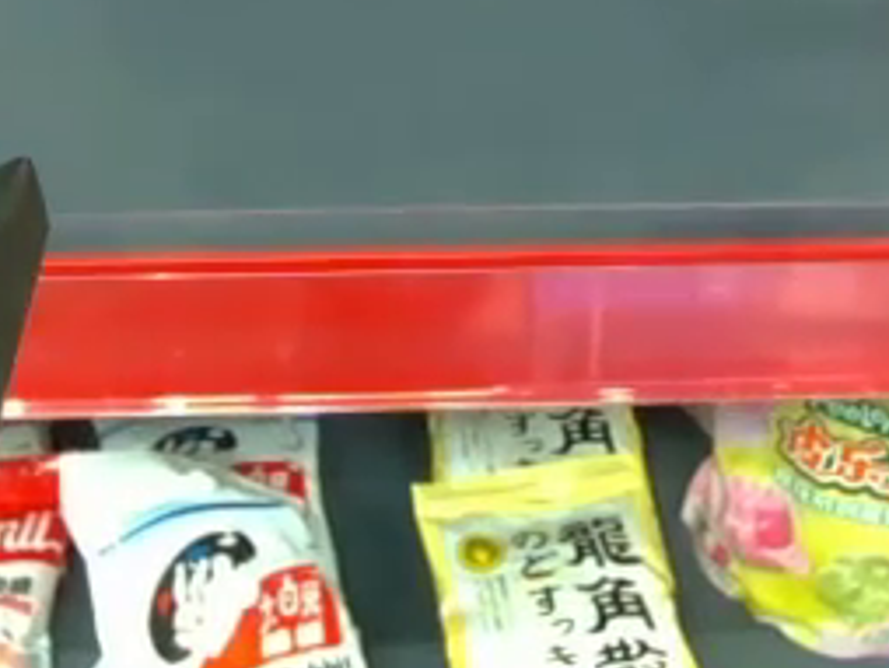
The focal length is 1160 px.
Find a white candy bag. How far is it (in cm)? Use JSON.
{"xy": [225, 634], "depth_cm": 56.7}
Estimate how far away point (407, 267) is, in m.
0.25
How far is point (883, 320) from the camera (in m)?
0.26
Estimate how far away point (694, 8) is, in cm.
32.5
